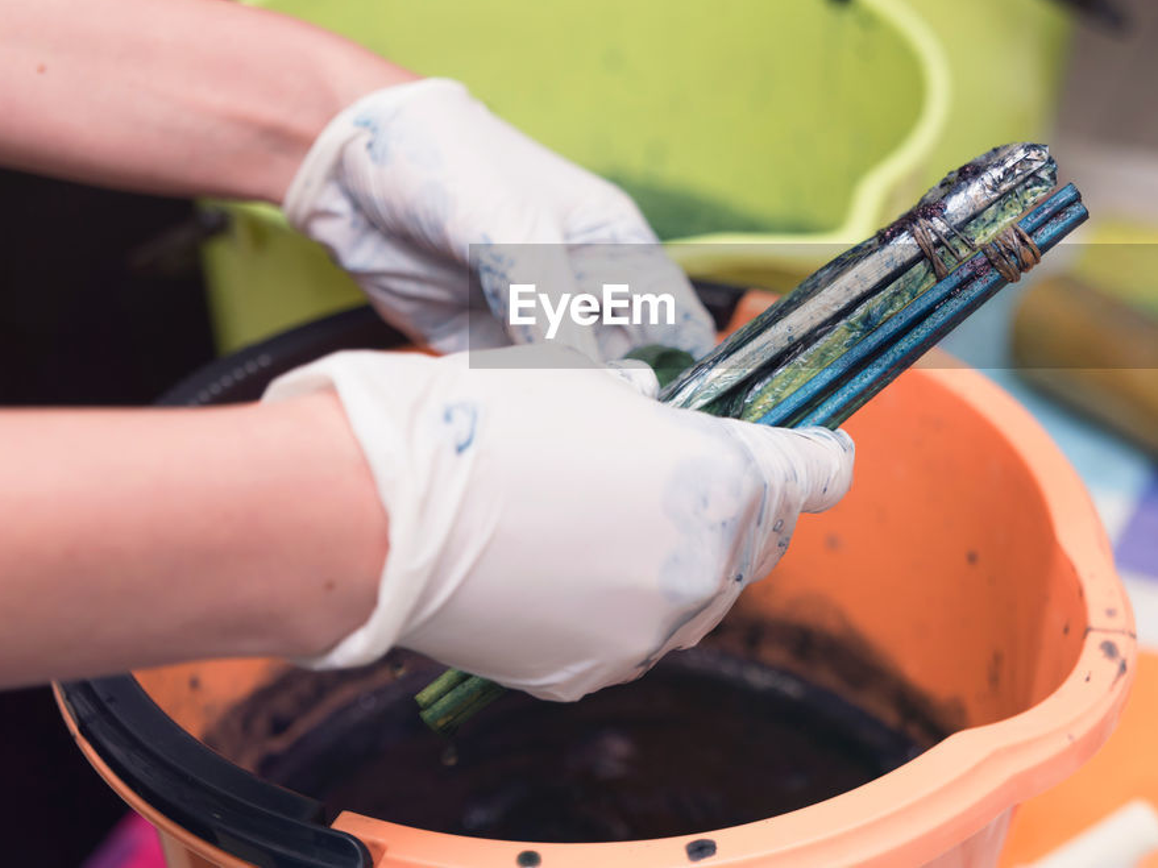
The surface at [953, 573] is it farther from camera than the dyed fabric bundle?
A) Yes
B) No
A) Yes
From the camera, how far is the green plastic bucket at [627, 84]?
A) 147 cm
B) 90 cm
B) 90 cm
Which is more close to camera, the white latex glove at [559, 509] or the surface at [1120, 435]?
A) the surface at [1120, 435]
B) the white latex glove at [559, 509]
B) the white latex glove at [559, 509]
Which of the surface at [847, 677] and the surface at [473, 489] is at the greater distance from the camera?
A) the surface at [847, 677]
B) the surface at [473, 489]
A) the surface at [847, 677]
